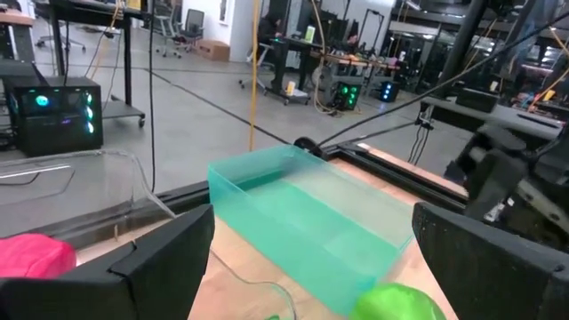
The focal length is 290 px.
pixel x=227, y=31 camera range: 19.5ft.
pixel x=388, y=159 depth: 2.5ft.
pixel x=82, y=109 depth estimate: 6.7ft.
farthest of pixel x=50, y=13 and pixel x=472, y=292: Pixel x=50, y=13.
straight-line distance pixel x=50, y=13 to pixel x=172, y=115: 4.3ft.
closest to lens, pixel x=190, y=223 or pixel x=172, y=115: Pixel x=190, y=223.
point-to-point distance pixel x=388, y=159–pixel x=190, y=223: 2.4ft.
